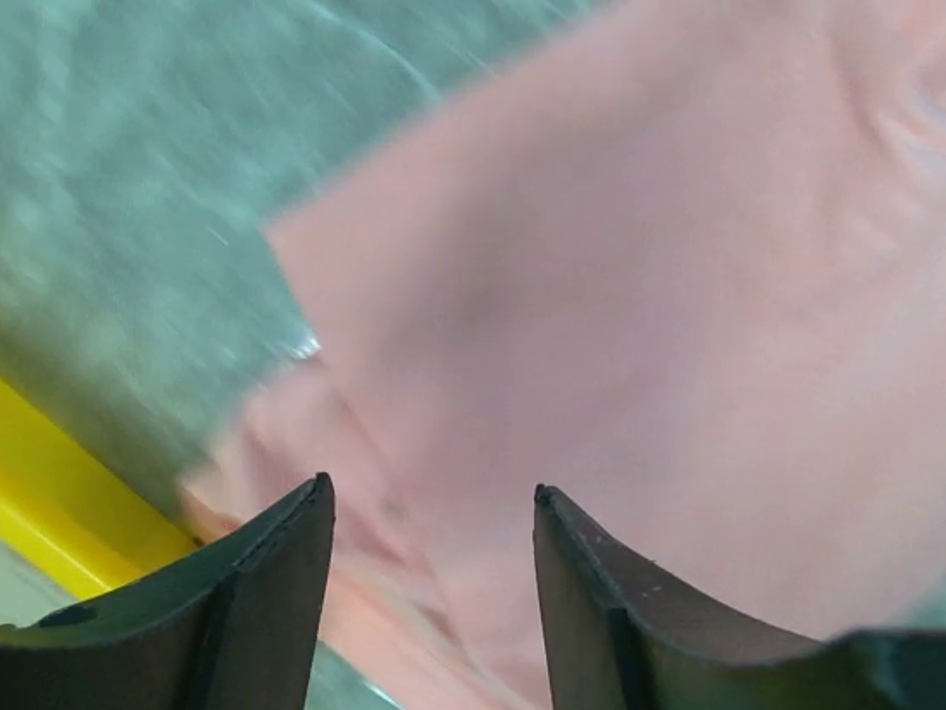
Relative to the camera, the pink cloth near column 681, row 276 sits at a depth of 218 millimeters.
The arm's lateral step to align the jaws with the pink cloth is 77 millimeters right.
